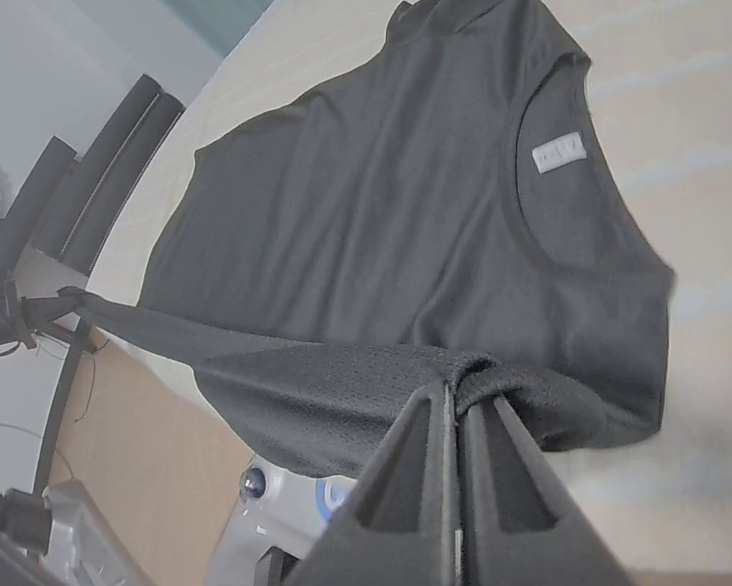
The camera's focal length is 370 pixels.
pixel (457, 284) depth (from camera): 21.4 cm
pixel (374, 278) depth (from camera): 25.6 cm
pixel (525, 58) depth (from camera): 23.6 cm
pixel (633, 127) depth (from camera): 17.1 cm
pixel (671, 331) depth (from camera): 13.8 cm
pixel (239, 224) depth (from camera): 41.6 cm
